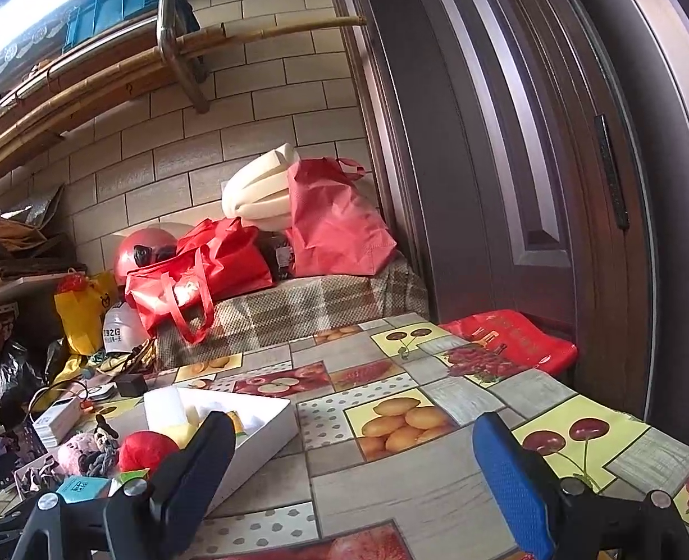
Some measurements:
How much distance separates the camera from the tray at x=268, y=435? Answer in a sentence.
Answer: The tray at x=268, y=435 lies at roughly 13 in from the camera.
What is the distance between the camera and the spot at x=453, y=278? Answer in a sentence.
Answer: The camera's distance to the spot at x=453, y=278 comes out to 35 in.
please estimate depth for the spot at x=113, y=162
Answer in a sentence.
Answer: Seen from the camera, the spot at x=113, y=162 lies at a depth of 43 in.
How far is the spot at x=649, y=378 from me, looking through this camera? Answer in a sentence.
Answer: The camera sees the spot at x=649, y=378 at a depth of 11 in.
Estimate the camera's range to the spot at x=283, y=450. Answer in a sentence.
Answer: Relative to the camera, the spot at x=283, y=450 sits at a depth of 13 in.
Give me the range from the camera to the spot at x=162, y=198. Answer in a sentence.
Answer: The camera sees the spot at x=162, y=198 at a depth of 44 in.
